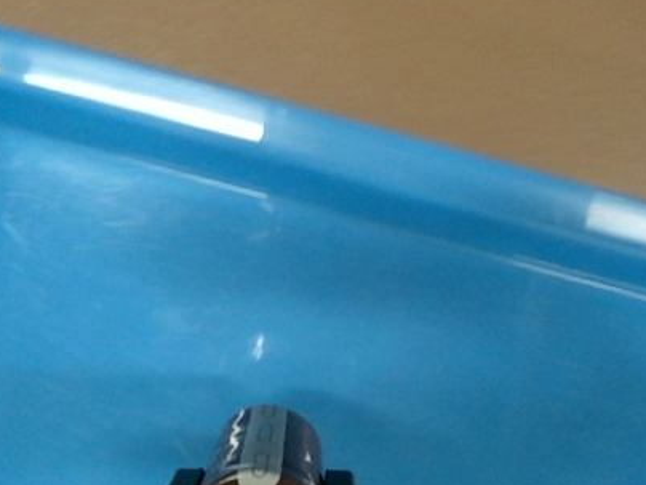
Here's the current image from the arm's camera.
Query: More than 100 mm between the camera and the spot at pixel (91, 396)?
Result: Yes
Query: Is the spot at pixel (384, 477) less than 100 mm out from the lens?
Result: No
Query: Say how far the spot at pixel (557, 228) is from the spot at pixel (91, 396). In mm, please.
Result: Approximately 148 mm
Query: Tell me if the spot at pixel (430, 172) is farther away than the spot at pixel (574, 340).
Result: No
Query: From the camera, how far is the spot at pixel (557, 228)? In mm, please.
Result: Approximately 175 mm
Query: Is the spot at pixel (187, 314) less than 300 mm from the camera?
Result: Yes
Query: How far is the spot at pixel (299, 344) from where the picture was taken? In mm, please.
Result: Approximately 192 mm
Query: What's the distance between the spot at pixel (187, 314) and the spot at pixel (574, 340)? In mm, please.
Result: Approximately 122 mm
